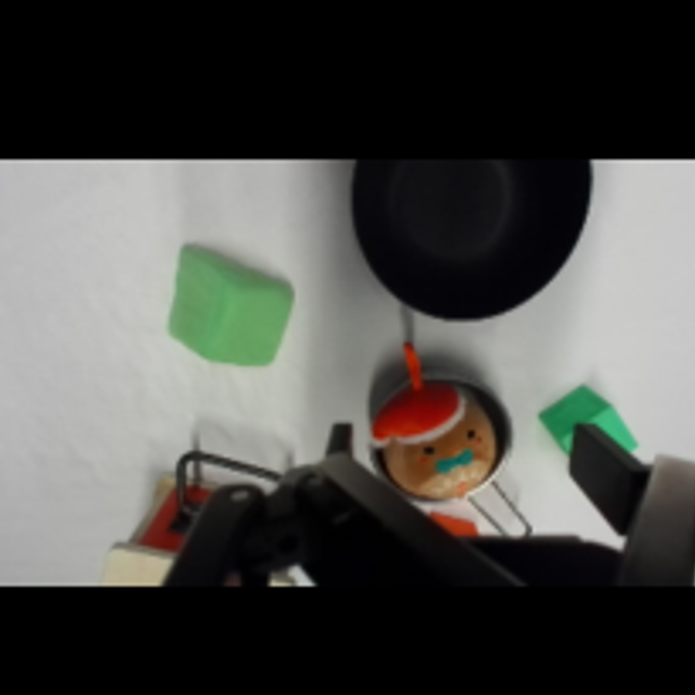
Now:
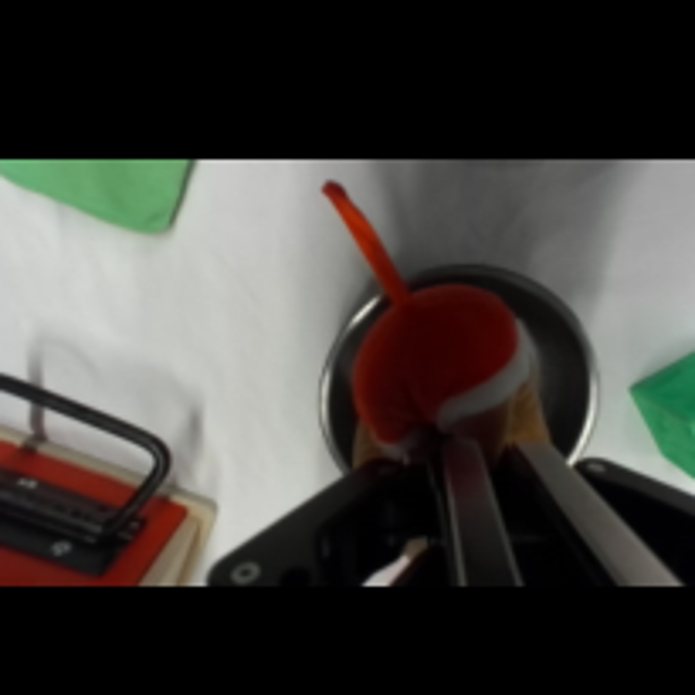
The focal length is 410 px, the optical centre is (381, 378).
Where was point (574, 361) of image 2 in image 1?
[498, 413]
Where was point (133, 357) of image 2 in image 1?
[253, 428]
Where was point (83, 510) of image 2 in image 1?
[243, 517]
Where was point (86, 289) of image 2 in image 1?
[225, 394]
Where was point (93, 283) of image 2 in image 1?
[229, 390]
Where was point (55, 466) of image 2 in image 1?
[214, 494]
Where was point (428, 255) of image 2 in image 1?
[417, 357]
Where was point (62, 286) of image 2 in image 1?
[211, 394]
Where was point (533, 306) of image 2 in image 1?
[475, 389]
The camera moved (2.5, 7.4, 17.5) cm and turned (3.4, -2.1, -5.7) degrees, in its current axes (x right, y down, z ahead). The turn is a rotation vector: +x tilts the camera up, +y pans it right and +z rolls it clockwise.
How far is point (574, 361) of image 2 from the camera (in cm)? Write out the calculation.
Same point in image 1: (498, 413)
Lens distortion: small
Without the rotation = (498, 413) rotated by (-3.4, 2.1, 5.7) degrees = (510, 451)
Parallax in y = 451 - 361 = 90 px
Pixels from centre = 451 - 378 = 73 px
Depth = (focal length · move down - pixels from centre · move ahead) / parallax = (410 · 7.4 - 73 · 17.5) / 90 = (3034 - 1277.5) / 90 = 1756.5 / 90 = 19.5 cm
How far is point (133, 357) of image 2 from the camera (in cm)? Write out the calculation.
Same point in image 1: (253, 428)
Lens distortion: small
Without the rotation = (253, 428) rotated by (-3.4, 2.1, 5.7) degrees = (263, 440)
Parallax in x = 263 - 133 = 130 px
Pixels from centre = 263 - 381 = -118 px
Depth = (focal length · move right - pixels from centre · move ahead) / parallax = (410 · 2.5 - (-118) · 17.5) / 130 = (1025 - (-2065)) / 130 = 3090 / 130 = 23.8 cm
